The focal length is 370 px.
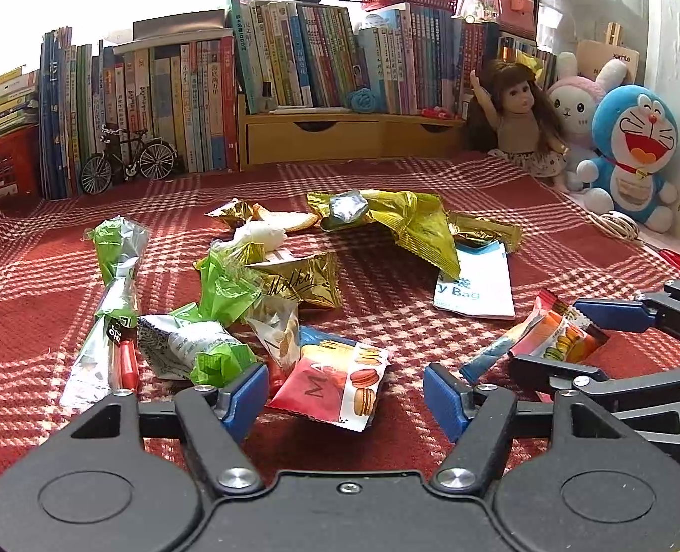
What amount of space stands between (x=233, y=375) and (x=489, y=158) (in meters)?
0.601

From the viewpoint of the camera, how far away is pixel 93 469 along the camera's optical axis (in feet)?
0.169

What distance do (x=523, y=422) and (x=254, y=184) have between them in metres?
0.484

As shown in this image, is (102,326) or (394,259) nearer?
(102,326)

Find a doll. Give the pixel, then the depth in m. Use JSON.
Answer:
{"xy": [517, 113], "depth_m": 0.593}

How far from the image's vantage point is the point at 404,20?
570mm

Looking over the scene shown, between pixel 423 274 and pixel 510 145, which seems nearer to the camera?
pixel 423 274

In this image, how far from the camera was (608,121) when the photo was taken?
1.460ft

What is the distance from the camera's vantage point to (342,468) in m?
0.157

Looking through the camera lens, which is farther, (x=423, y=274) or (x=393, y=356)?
(x=423, y=274)

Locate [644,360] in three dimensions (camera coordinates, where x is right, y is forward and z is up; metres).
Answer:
(0.234, 0.211, -0.065)

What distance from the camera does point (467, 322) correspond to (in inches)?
9.89

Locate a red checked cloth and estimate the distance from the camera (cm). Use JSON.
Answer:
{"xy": [527, 204], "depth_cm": 49.1}

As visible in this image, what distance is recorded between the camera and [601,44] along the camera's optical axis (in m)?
0.538

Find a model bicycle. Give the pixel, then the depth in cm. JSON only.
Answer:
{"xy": [126, 159], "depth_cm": 53.3}

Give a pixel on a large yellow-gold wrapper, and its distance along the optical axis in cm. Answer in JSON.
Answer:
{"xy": [412, 224], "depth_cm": 29.5}

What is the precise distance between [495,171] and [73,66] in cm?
73.3

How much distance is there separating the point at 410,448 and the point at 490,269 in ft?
0.637

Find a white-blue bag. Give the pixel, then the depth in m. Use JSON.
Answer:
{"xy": [482, 284], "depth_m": 0.290}

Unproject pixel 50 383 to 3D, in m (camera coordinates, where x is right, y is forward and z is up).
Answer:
(-0.182, 0.175, -0.067)

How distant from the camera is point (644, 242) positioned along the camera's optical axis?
424 mm

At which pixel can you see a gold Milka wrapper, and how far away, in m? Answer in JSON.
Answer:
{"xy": [301, 279], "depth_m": 0.254}
